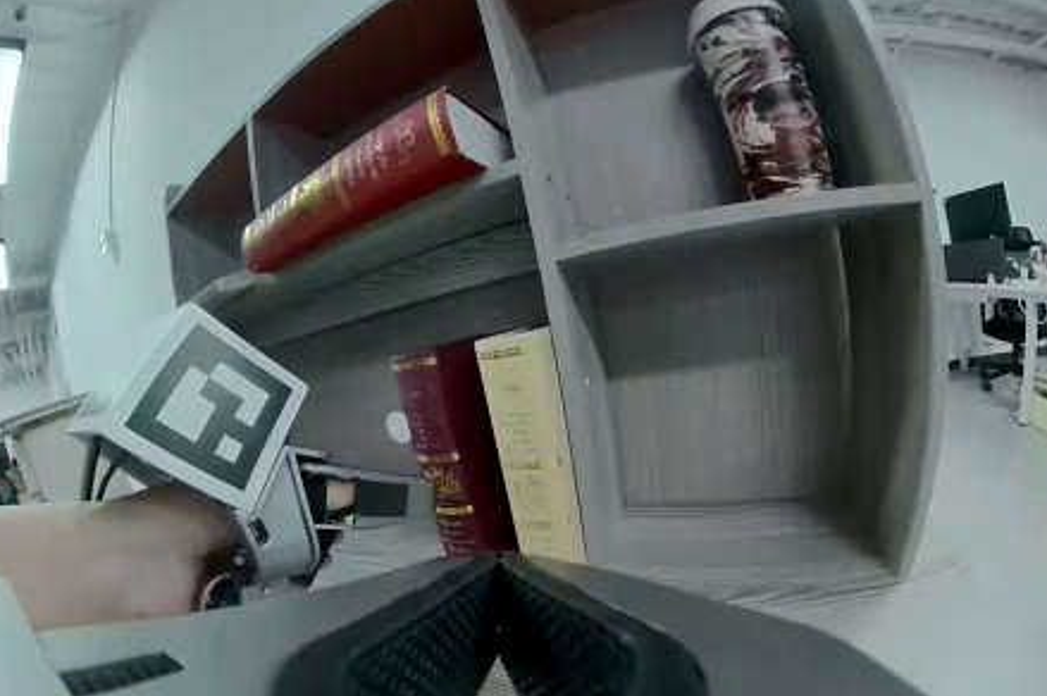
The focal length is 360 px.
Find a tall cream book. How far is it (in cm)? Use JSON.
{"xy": [521, 377], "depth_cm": 22.6}
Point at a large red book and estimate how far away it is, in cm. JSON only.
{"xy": [435, 144], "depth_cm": 19.9}
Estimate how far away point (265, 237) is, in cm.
28.9
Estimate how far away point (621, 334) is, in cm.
35.0
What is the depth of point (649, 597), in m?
0.076
